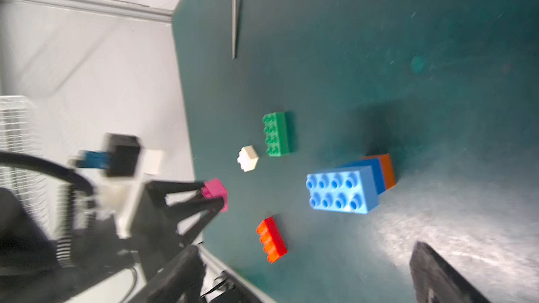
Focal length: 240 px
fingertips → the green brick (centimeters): 28.5
